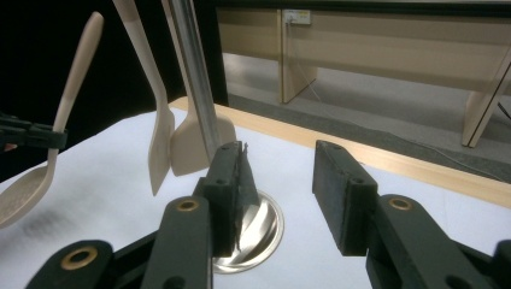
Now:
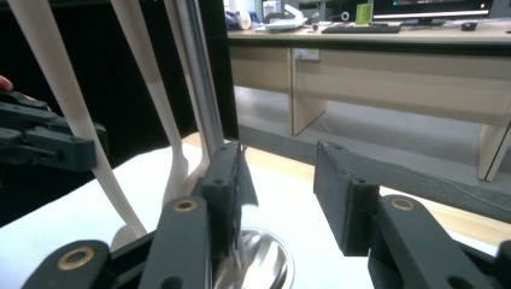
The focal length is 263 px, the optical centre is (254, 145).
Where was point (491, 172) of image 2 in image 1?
[474, 139]
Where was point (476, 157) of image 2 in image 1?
[461, 124]
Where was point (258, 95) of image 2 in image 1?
[247, 63]
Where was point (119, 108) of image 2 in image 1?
[101, 74]
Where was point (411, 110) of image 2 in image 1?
[402, 76]
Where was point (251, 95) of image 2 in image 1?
[240, 63]
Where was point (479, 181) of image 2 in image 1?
[462, 147]
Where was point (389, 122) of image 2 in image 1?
[379, 90]
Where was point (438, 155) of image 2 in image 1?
[425, 123]
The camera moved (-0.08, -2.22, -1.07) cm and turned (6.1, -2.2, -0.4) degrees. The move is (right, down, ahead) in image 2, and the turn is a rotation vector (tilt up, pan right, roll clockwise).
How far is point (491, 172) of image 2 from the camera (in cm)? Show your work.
In image 1: (474, 139)
Lens distortion: small
Without the rotation = (474, 139) rotated by (-6.1, 2.2, 0.4) degrees = (493, 169)
Shift in y = 169 − 172 = -3 px, too small to triangulate
Depth ≈ 135.2 cm
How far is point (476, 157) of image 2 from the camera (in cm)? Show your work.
In image 1: (461, 124)
Lens distortion: small
Without the rotation = (461, 124) rotated by (-6.1, 2.2, 0.4) degrees = (477, 153)
Shift in y = 153 − 157 = -4 px, too small to triangulate
Depth ≈ 156.1 cm
